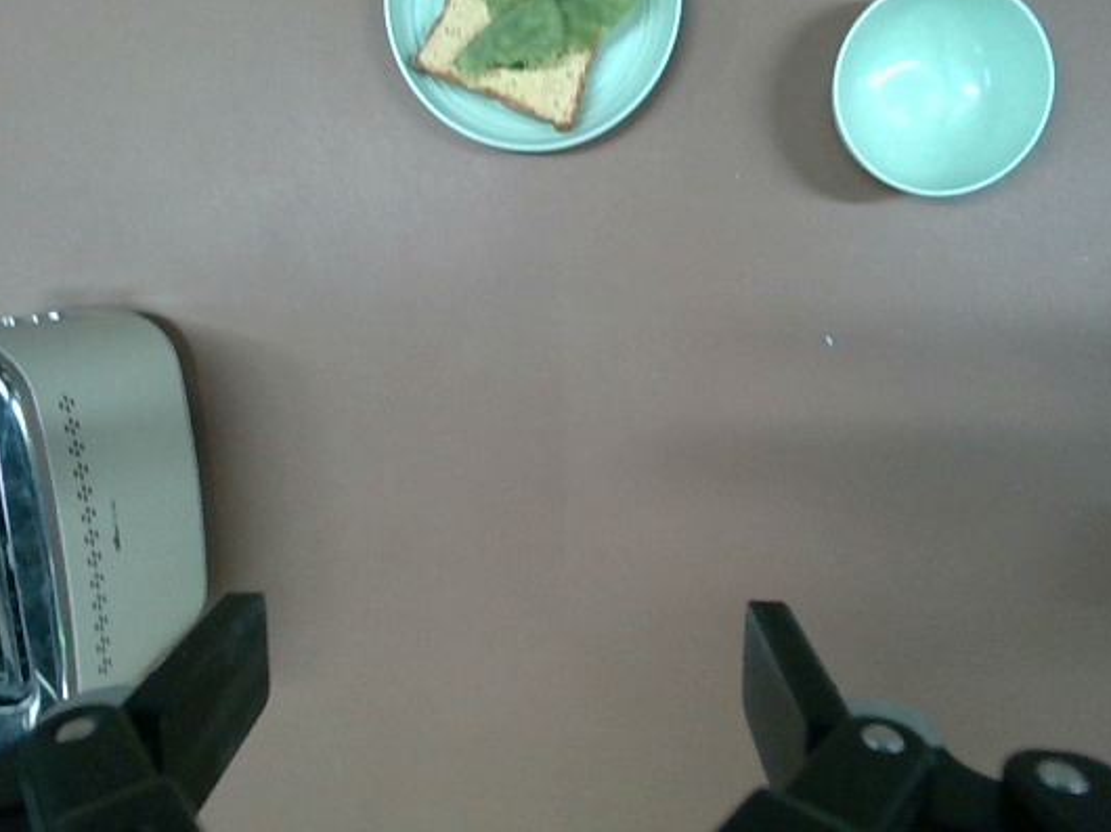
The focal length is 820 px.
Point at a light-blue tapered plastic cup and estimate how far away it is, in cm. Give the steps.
Position in the image: (944, 66)
Edge pixels: (833, 84), (1053, 84)
Size in pixels = 1053 - 833 = 220 px
Real size ≈ 13.4 cm
Distance from the camera = focal length · real size / size in pixels = 820 · 13.4 / 220 = 49.9 cm
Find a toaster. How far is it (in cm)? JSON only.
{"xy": [45, 550], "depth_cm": 43.9}
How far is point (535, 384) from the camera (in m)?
0.590
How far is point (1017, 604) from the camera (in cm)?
58.6
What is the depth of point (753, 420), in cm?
58.3
